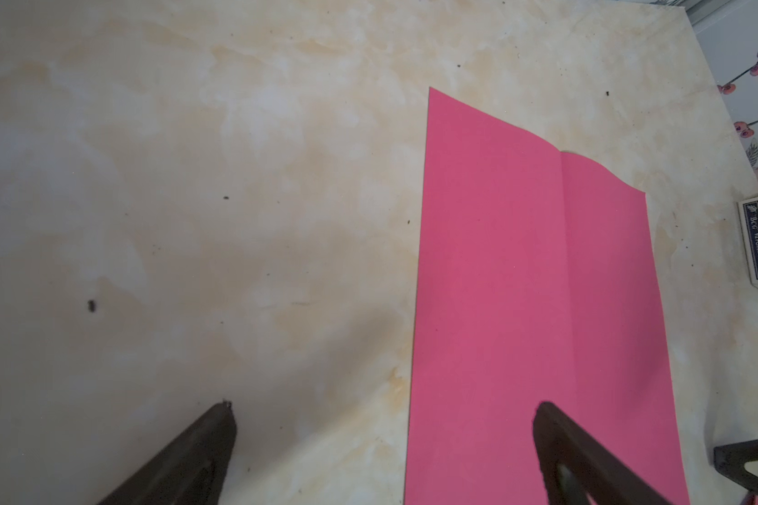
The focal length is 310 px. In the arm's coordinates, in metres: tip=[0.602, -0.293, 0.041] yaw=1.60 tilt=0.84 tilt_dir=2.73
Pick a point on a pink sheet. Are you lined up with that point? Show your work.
Pink sheet: pixel (539, 305)
Where the gripper would land if it went straight down: (357, 406)
Offset right in the image ~ 0.106 m
Offset up in the image ~ 0.041 m
Image right, in the arm's axes = (cos(yaw), sin(yaw)) = (cos(1.60), sin(1.60)) = (-0.029, 1.000)
Image up, in the arm's axes = (-sin(yaw), cos(yaw)) = (-1.000, -0.029)
Move = offset right * image right + offset up * image up = 0.106 * (-0.029, 1.000) + 0.041 * (-1.000, -0.029) = (-0.044, 0.105) m
New position = tip + move = (0.602, -0.293) + (-0.044, 0.105) = (0.558, -0.188) m
Length of the move = sqrt((-0.044)**2 + 0.105**2) = 0.114 m
Lined up (within 0.02 m)? 0.114 >= 0.02, so no
